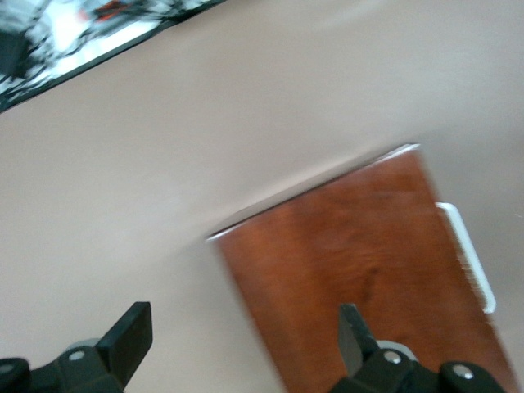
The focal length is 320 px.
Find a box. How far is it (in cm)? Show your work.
Pixel: (368, 270)
Opposite edges: (271, 358), (468, 266)
Apparent size = √((468 - 271)² + (358 - 266)²) = 217 px
True size ≈ 25.6 cm
Distance from the camera = focal length · true size / apparent size = 320 · 25.6 / 217 = 37.8 cm
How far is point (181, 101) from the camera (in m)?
0.571
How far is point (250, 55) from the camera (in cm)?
55.9
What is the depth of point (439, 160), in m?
0.561
